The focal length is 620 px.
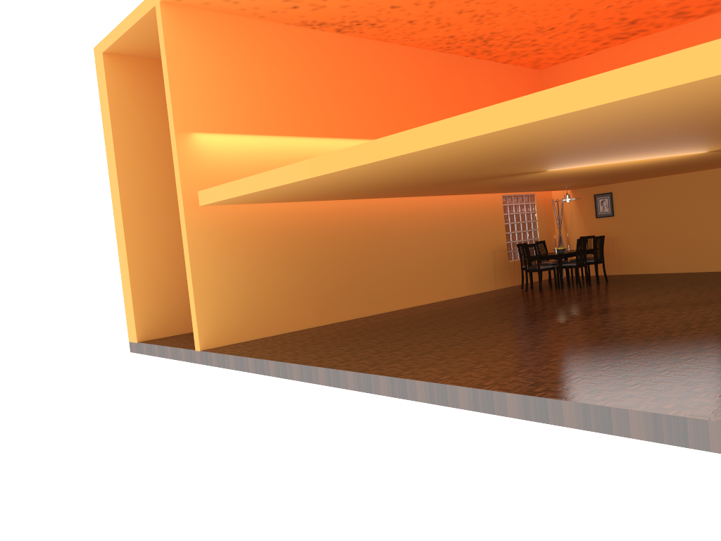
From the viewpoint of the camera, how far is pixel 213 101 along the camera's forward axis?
7825 millimetres

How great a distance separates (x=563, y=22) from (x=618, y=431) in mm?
8002

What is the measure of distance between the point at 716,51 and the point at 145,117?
8.10 metres

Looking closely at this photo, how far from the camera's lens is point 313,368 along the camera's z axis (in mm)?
5815

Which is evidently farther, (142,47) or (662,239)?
(662,239)

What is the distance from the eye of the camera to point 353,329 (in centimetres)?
809

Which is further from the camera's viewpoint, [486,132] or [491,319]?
[491,319]

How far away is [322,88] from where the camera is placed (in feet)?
29.4

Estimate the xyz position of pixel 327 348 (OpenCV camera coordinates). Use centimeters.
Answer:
(-36, 84, 677)

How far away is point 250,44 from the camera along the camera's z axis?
8202mm

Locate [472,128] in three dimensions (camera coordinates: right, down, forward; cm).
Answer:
(74, -94, 414)

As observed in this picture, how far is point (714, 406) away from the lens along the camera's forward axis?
11.2ft

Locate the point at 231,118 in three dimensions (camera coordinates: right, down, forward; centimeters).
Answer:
(-165, -194, 798)

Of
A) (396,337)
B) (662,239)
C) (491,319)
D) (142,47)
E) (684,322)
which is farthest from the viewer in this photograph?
(662,239)

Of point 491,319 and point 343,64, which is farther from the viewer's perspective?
point 343,64

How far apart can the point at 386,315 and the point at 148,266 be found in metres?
3.60

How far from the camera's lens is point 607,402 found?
370cm

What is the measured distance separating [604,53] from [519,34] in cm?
240

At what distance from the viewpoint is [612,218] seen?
1179 cm

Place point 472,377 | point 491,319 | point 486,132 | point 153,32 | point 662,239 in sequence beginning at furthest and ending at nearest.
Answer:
point 662,239, point 153,32, point 491,319, point 472,377, point 486,132

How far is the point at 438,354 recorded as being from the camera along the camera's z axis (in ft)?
18.9

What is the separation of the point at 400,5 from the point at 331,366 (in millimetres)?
5208

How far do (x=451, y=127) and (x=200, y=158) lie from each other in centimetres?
430
